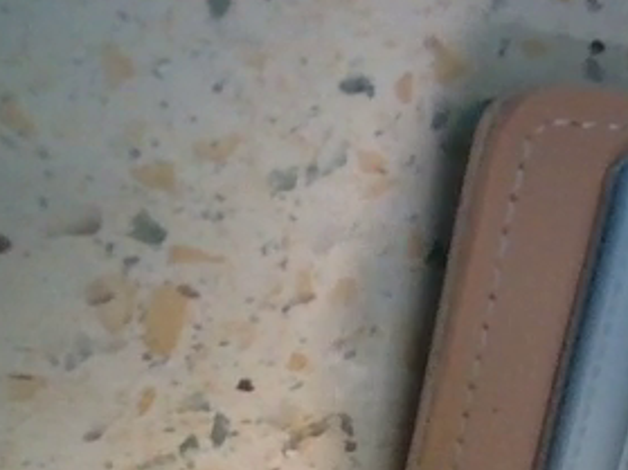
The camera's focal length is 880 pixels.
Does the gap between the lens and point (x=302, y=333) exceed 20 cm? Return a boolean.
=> false
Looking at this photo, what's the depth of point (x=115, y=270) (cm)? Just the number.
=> 6.6
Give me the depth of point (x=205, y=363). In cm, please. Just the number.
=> 7.1
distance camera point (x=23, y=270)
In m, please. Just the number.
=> 0.063
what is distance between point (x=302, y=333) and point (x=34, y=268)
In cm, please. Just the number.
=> 2.2
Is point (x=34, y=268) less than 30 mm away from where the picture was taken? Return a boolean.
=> false
